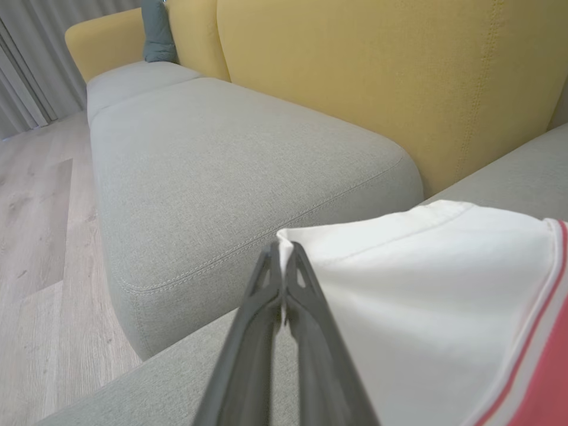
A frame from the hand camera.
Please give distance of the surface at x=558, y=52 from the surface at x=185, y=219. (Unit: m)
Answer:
0.67
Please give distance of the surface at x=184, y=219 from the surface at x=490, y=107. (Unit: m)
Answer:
0.52
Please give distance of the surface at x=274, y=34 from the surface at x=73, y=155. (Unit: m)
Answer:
1.68
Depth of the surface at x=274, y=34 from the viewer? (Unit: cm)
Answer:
84
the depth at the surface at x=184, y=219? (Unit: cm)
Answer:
43
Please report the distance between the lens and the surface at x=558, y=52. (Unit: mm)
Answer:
474
